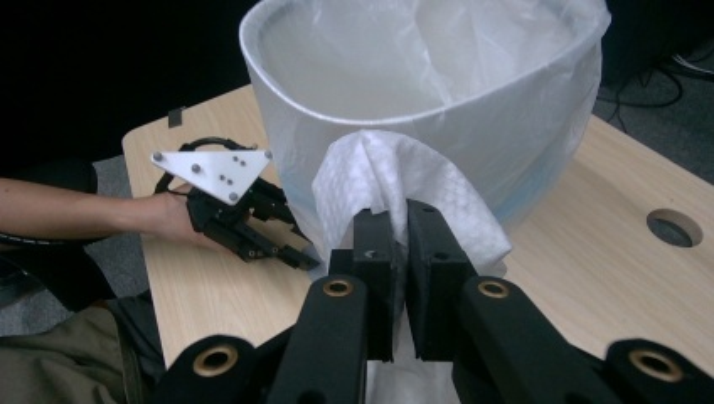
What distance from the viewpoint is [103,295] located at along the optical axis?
587 millimetres

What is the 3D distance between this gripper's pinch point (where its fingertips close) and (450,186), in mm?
38

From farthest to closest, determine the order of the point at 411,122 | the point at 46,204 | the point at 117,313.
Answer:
the point at 117,313, the point at 46,204, the point at 411,122

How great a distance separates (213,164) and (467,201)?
0.737ft

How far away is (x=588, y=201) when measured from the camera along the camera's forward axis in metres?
0.411

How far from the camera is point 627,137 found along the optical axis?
0.467 m

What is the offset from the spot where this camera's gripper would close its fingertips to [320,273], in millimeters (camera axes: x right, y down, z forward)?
(-45, 64, 265)

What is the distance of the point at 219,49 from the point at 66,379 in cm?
107.9

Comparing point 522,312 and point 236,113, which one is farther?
point 236,113

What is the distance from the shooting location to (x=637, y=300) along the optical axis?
0.338 m

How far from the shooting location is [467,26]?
11.93 inches

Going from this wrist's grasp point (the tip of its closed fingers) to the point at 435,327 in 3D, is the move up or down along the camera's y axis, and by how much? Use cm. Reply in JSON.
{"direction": "down", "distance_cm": 1.9}

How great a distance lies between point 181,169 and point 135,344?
304mm

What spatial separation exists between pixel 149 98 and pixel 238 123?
0.839m

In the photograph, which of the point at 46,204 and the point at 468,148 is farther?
the point at 46,204

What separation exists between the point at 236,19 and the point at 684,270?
125.2 cm

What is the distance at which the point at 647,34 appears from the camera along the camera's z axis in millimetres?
1418

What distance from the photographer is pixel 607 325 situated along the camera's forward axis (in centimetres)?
32.7

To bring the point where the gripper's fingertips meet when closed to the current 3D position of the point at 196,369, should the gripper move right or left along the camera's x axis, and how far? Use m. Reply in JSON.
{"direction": "left", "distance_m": 0.033}

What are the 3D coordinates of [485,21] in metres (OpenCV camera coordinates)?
(0.101, -0.141, 0.281)

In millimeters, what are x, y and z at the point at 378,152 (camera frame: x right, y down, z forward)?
(7, -15, 112)

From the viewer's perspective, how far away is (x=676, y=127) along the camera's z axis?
140.3cm

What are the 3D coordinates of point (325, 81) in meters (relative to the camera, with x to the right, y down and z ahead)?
(-0.024, -0.100, 0.300)

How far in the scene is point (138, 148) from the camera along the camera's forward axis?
0.548m

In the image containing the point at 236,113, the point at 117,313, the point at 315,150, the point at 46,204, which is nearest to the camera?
the point at 315,150

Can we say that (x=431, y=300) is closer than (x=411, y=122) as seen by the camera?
Yes

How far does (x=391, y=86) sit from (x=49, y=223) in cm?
36.3
